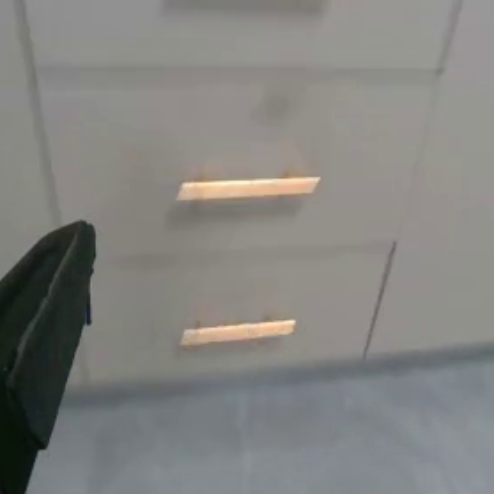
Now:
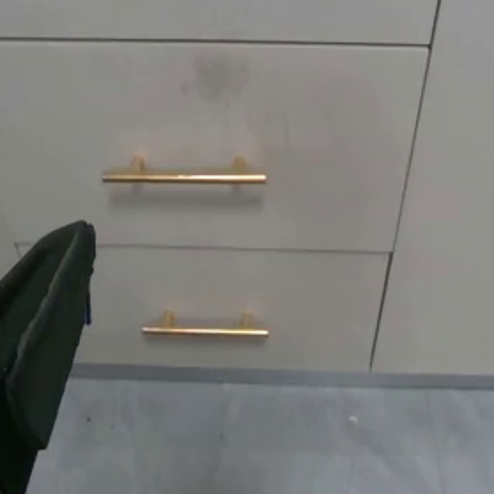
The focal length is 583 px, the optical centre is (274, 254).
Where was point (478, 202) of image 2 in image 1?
[461, 193]
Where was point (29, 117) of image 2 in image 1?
[115, 142]
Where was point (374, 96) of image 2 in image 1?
[395, 112]
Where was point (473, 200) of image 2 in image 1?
[457, 192]
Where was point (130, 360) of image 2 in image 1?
[155, 374]
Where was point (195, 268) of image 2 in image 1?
[234, 272]
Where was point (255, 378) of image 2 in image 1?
[266, 376]
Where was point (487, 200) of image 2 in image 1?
[467, 191]
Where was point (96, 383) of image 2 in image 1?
[121, 402]
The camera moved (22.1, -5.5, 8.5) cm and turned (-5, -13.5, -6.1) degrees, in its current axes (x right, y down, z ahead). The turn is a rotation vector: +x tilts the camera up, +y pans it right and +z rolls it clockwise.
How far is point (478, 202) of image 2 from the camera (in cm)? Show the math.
Match in image 1: (461, 193)
Lens distortion: small
Corrected for the turn = (461, 193) rotated by (5, 13.5, 6.1) degrees = (641, 162)
Parallax in x = 641 − 478 = 163 px
Pixels from centre = 641 − 274 = 367 px
Depth = (focal length × move right − pixels from centre × move ahead) ÷ parallax = (583 × 22.1 − 367 × 8.5) ÷ 163 = (12884.3 − 3119.5) ÷ 163 = 9764.8 ÷ 163 = 59.9 cm
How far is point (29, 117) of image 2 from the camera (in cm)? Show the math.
Match in image 1: (115, 142)
Lens distortion: small
Corrected for the turn = (115, 142) rotated by (5, 13.5, 6.1) degrees = (269, 84)
Parallax in x = 269 − 29 = 240 px
Pixels from centre = 269 − 274 = -5 px
Depth = (focal length × move right − pixels from centre × move ahead) ÷ parallax = (583 × 22.1 − (-5) × 8.5) ÷ 240 = (12884.3 − (-42.5)) ÷ 240 = 12926.8 ÷ 240 = 53.9 cm
